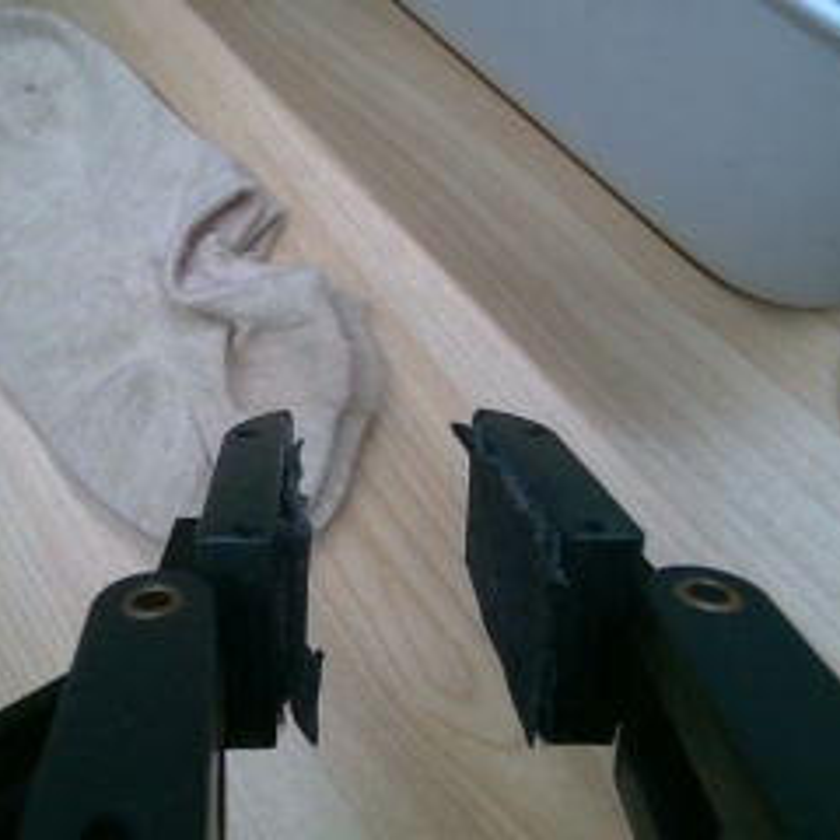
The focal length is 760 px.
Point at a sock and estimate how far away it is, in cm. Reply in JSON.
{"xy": [103, 264], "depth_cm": 20.9}
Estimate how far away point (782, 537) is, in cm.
16.2
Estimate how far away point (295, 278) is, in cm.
19.4
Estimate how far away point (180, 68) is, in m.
0.226
